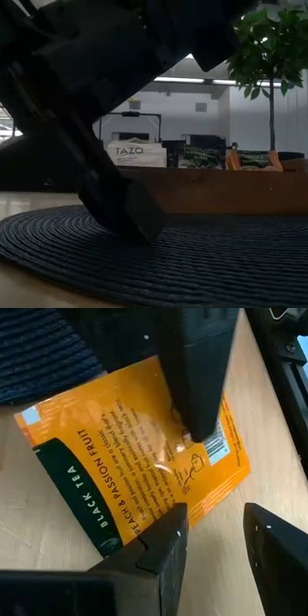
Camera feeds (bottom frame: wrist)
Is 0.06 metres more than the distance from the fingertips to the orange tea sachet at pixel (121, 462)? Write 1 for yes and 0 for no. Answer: 1
